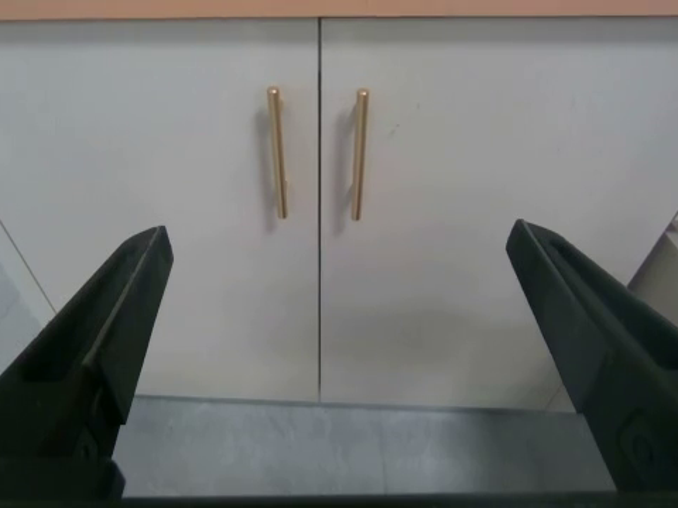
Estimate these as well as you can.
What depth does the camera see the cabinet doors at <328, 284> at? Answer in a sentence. That's 61.5 cm.
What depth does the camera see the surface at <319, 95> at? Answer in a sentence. That's 43.1 cm.
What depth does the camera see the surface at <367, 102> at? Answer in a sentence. That's 42.2 cm.
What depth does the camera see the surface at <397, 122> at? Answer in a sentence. That's 45.3 cm.
